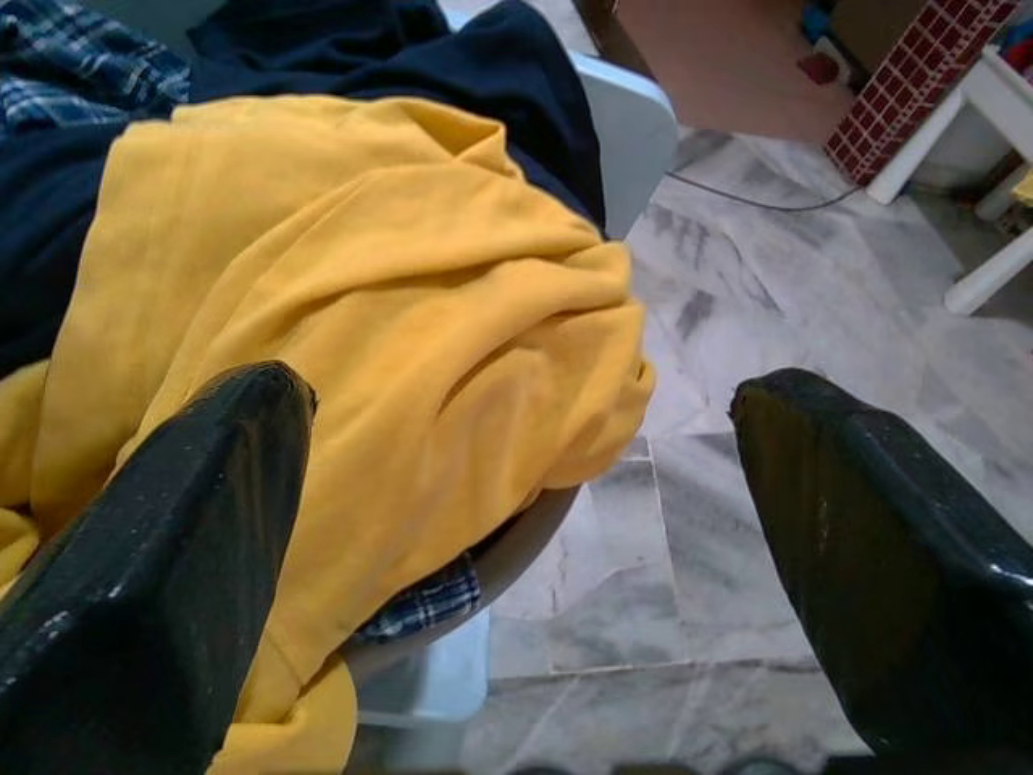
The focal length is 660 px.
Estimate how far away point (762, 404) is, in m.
0.095
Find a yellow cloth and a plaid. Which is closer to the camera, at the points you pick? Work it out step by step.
Yellow cloth: at (363, 242), depth ≈ 20.0 cm
Plaid: at (449, 593), depth ≈ 23.5 cm
Compare the depths: 20.0 < 23.5
Answer: yellow cloth
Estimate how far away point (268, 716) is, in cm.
18.9
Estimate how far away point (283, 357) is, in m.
0.180
